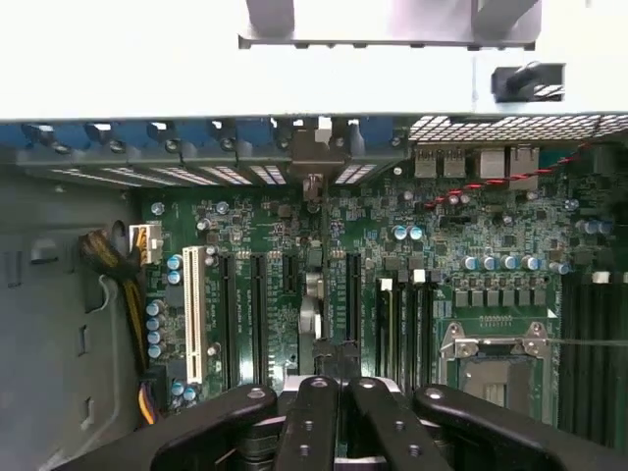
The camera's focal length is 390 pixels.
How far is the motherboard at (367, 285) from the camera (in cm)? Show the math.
True size: about 27.5 cm
Endpoints: (148, 283), (563, 287)
Apparent size = sqrt((563 - 148)^2 + (287 - 283)^2) = 415 px
Depth = focal length * true size / apparent size = 390 * 27.5 / 415 = 25.8 cm
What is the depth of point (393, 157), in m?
0.14
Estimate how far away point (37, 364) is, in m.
0.16
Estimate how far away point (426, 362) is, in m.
0.26
